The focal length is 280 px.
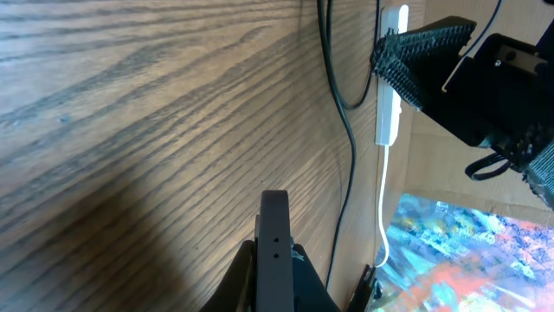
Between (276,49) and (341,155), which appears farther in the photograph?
(341,155)

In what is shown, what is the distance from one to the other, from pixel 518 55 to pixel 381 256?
0.591 m

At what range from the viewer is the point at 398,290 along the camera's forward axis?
1.111m

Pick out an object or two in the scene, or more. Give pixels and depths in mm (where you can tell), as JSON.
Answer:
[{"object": "socket", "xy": [387, 116], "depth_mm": 442}, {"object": "charger cable", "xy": [346, 130]}]

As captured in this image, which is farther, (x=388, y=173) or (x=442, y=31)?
(x=388, y=173)

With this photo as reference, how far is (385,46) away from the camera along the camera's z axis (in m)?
0.170

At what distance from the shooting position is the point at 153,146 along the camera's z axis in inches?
4.97

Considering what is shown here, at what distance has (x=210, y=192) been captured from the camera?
0.532 ft

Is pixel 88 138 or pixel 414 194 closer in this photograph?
pixel 88 138

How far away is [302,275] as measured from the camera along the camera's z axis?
69mm

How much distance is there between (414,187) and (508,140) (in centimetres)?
78.9

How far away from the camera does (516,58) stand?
18.0 centimetres

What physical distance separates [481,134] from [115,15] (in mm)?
213

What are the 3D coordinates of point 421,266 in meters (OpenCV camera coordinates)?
(0.522, 0.398, 1.010)

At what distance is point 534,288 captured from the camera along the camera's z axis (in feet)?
2.760

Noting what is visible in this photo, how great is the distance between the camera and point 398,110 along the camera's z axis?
457 millimetres

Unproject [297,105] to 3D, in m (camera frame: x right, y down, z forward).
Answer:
(0.016, -0.042, 0.229)
